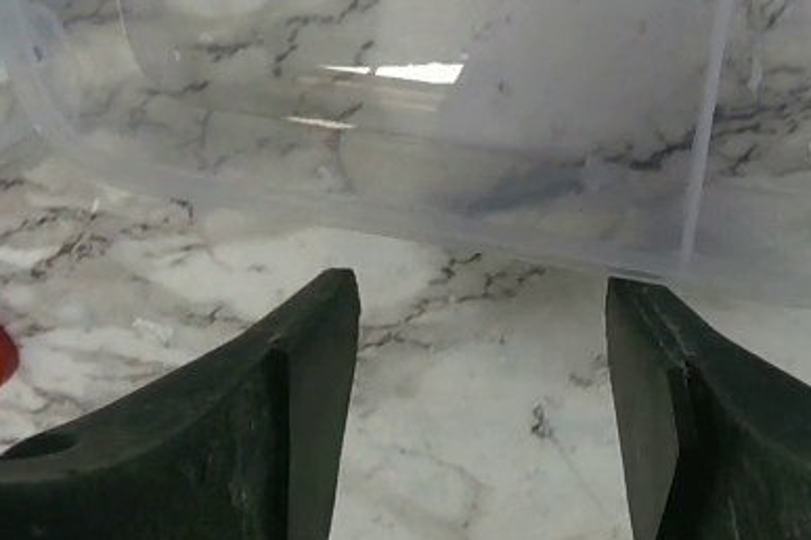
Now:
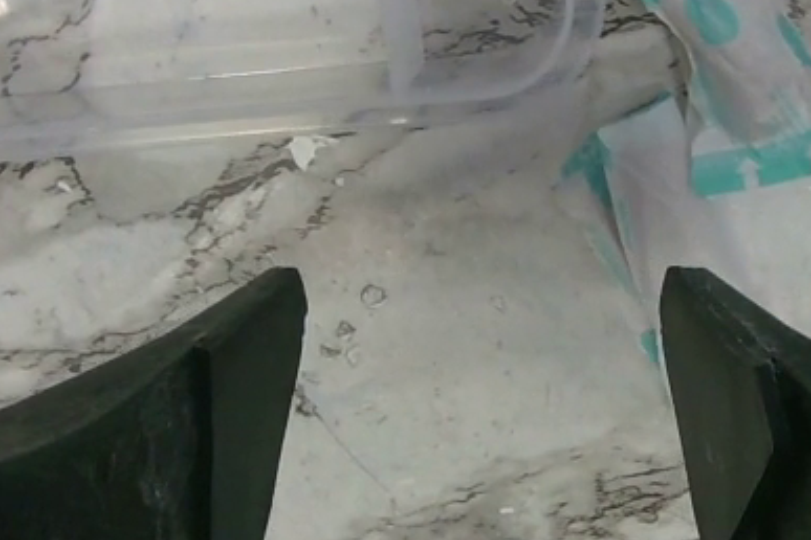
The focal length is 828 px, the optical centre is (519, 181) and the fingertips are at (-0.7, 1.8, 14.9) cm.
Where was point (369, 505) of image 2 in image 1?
[589, 528]
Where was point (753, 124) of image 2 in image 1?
out of view
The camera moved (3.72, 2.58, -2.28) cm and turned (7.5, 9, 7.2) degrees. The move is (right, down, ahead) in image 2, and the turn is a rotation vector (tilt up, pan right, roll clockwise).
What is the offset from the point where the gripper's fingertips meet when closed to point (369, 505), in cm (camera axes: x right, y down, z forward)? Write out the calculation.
Same point in image 1: (589, 528)
Lens distortion: small
With the camera's turn undone = (589, 528) rotated by (-7.5, -9, -7.2) degrees = (512, 657)
Disparity in y = 657 - 505 = 152 px
Pixels from centre = 657 - 181 = 476 px
Depth = (focal length × move down - pixels from centre × move ahead) / disparity = (828 × 2.58 - 476 × (-2.28)) / 152 = (2136.24 - (-1085.28)) / 152 = 3221.52 / 152 = 21.2 cm
Right of the camera = (x - centre x) × depth / focal length = (369 - 519) × 21.2 / 828 = -3.8 cm
Down from the camera = (y - centre y) × depth / focal length = (505 - 181) × 21.2 / 828 = 8.3 cm
From the fingertips = (right, down, depth) - fingertips = (-3.8, 8.3, 21.2) - (-0.7, 1.8, 14.9) = (-3.1, 6.5, 6.3) cm
Would closing now pinch that exact spot? no
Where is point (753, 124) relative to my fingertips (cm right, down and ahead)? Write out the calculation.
Same point in image 1: out of view, so can't triangulate
Depth by eye ≈ 16.1 cm
Right of the camera = (x - centre x) × depth / focal length = (753 - 519) × 16.1 / 828 = 4.6 cm
Down from the camera = (y - centre y) × depth / focal length = (124 - 181) × 16.1 / 828 = -1.1 cm
From the fingertips = (right, down, depth) - fingertips = (4.6, -1.1, 16.1) - (-0.7, 1.8, 14.9) = (5.3, -2.9, 1.2) cm
Would closing now pinch that exact spot? no
